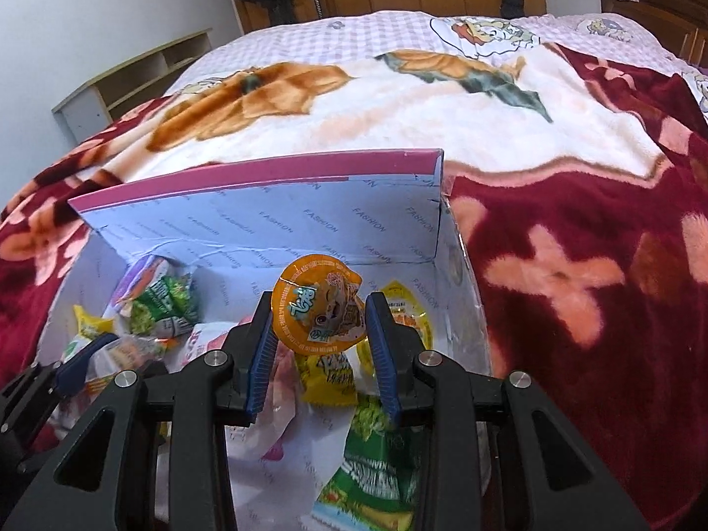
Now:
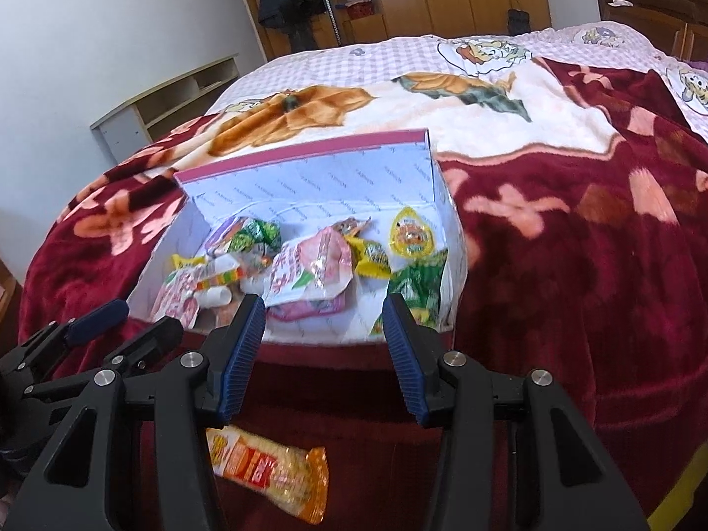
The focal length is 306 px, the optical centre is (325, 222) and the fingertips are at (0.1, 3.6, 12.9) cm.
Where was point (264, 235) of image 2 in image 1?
[172, 306]
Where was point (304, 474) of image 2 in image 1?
out of view
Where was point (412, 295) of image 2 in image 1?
[385, 484]
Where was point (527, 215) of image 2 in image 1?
[576, 296]
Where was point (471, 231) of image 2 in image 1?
[496, 325]
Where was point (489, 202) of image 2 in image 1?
[520, 264]
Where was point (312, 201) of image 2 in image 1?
[244, 246]
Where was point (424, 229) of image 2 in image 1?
[419, 319]
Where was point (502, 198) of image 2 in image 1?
[535, 254]
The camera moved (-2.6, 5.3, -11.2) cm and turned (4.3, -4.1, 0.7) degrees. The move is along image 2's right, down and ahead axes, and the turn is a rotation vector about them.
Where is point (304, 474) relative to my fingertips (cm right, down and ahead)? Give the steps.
Same point in image 1: out of view, so can't triangulate
Estimated depth ≈ 13.9 cm
Right of the camera ≈ -1.3 cm
Down from the camera ≈ 15.4 cm
Offset = (right, down, depth) − fingertips = (-1.3, 15.4, 13.9) − (0.1, 3.6, 12.9) = (-1.4, 11.8, 1.0) cm
If I closed now, would that point be between the fingertips? no
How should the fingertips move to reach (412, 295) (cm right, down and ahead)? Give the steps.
Same point in image 1: (385, 484)
Lens distortion: too large to triangulate
Estimated depth ≈ 17.7 cm
Right of the camera ≈ 5.3 cm
Down from the camera ≈ 4.5 cm
Offset = (right, down, depth) − fingertips = (5.3, 4.5, 17.7) − (0.1, 3.6, 12.9) = (5.2, 0.9, 4.8) cm
If I closed now, would that point be between the fingertips? no
